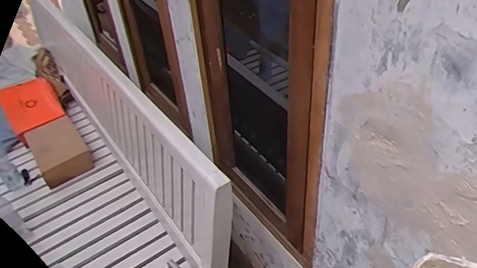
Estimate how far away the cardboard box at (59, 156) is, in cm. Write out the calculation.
Opposite edges: (46, 123), (71, 179)
Physical span ≈ 26.4 cm
Span in pixels = √((71 - 46)² + (179 - 123)²) = 61 px
Focal length ≈ 400 px
Distance from the camera = focal length × physical span / span in pixels = 400 × 26.4 / 61 = 173.1 cm
